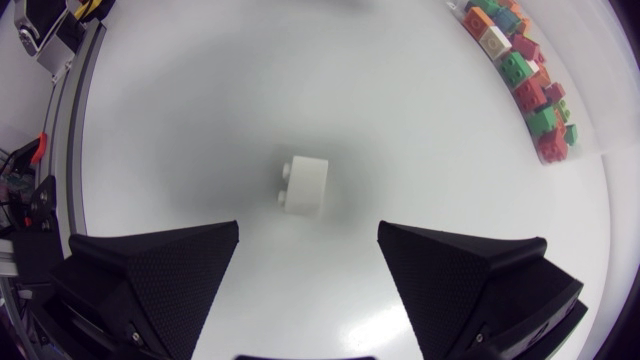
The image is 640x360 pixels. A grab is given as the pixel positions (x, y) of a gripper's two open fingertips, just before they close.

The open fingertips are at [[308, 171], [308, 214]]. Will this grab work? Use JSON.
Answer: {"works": false, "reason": "too_narrow"}

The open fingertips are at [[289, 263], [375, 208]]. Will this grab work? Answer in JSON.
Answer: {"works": false, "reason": "misses"}

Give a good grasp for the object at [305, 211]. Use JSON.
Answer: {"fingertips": [[267, 185], [339, 198]]}

